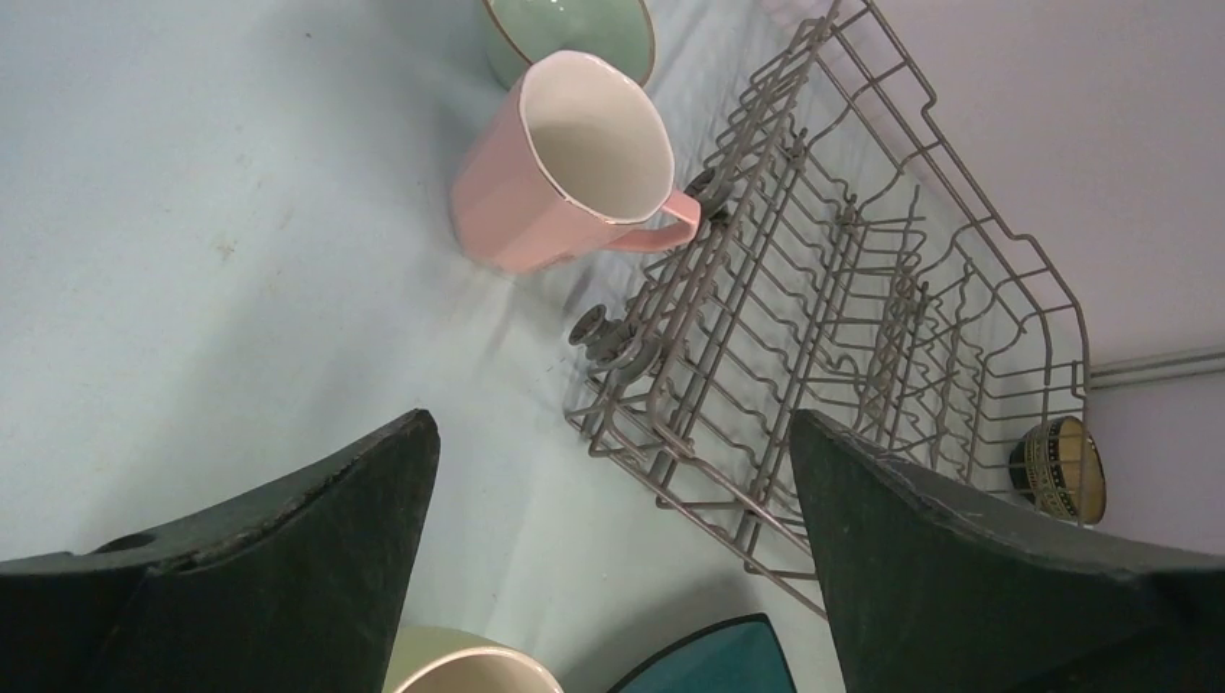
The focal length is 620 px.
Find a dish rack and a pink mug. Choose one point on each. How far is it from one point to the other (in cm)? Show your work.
Dish rack: pixel (857, 302), depth ≈ 56.3 cm
Pink mug: pixel (551, 186), depth ≈ 25.6 cm
Gap across the image ≈ 24.7 cm
Depth gap = 56.3 − 25.6 = 30.7 cm
Distance = √(gap across the image² + depth gap²) = √(24.7² + 30.7²) = 39.4 cm
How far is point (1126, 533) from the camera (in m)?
0.807
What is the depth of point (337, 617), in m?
0.097
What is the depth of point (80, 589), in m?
0.052
